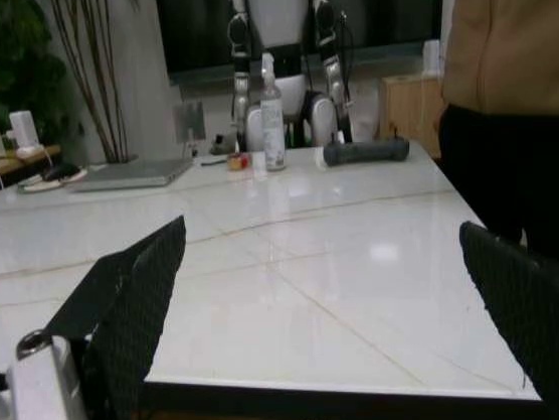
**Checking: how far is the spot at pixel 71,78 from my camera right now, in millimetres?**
2877 millimetres or so.

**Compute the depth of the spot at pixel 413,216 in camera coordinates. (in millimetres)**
Approximately 566 millimetres.

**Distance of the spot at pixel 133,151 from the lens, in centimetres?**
Around 298.8 centimetres.

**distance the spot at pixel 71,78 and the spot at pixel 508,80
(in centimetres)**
323.9 centimetres or so.

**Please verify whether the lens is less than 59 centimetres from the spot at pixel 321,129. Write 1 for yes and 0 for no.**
0

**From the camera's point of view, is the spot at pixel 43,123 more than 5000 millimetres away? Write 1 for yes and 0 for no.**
0

